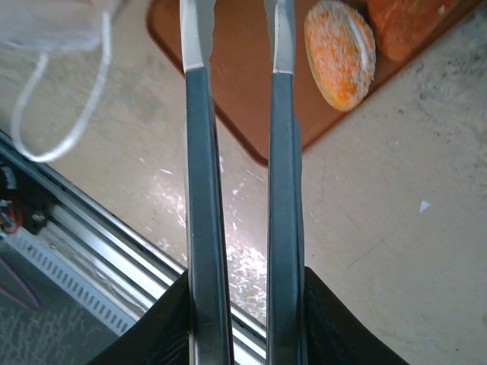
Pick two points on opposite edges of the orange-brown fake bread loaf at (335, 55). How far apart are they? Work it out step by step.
True size ≈ 6.3 cm
Endpoints: (308, 60), (374, 49)
Apparent size = √((374 − 308)² + (60 − 49)²) = 67 px
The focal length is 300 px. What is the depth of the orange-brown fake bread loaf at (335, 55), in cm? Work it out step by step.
Distance = focal length × true size ÷ apparent size = 300 × 6.3 ÷ 67 = 28.2 cm
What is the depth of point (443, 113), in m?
0.315
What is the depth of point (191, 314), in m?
0.078
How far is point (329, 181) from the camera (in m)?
0.349
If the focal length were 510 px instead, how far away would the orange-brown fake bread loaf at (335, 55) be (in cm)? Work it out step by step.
Distance = focal length × true size ÷ apparent size = 510 × 6.3 ÷ 67 = 48.0 cm
